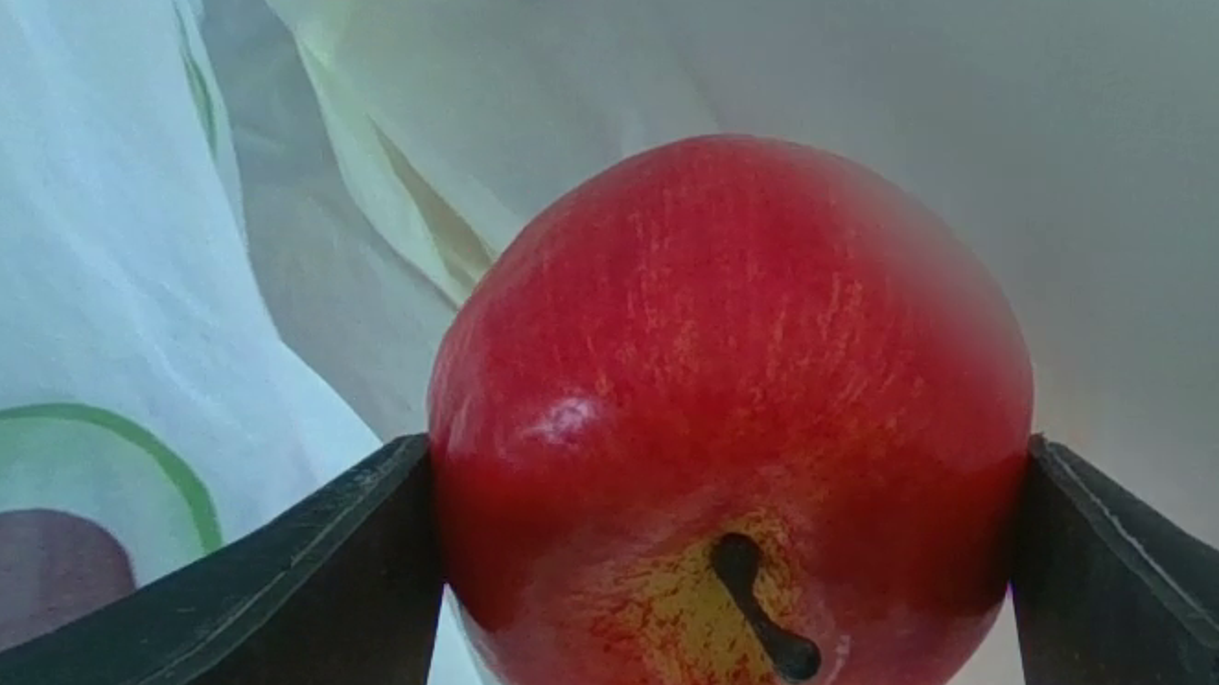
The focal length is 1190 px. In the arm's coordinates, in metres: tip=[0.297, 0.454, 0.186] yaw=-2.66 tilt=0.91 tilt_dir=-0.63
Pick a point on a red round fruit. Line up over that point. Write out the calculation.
Red round fruit: pixel (731, 393)
Spot straight below the gripper: (716, 458)
Gap right in the image ~ 0.019 m
Gap up in the image ~ 0.014 m
Image right, in the arm's axes = (cos(yaw), sin(yaw)) = (cos(-2.66), sin(-2.66)) = (-0.886, -0.463)
Image up, in the arm's axes = (-sin(yaw), cos(yaw)) = (0.463, -0.886)
Move = gap right * image right + gap up * image up = 0.019 * (-0.886, -0.463) + 0.014 * (0.463, -0.886) = (-0.010, -0.021) m
Goal = tip + move = (0.297, 0.454) + (-0.010, -0.021) = (0.287, 0.433) m
Length of the move = sqrt((-0.010)**2 + (-0.021)**2) = 0.023 m
Already lined up (within 0.02 m)? 0.023 >= 0.02, so no
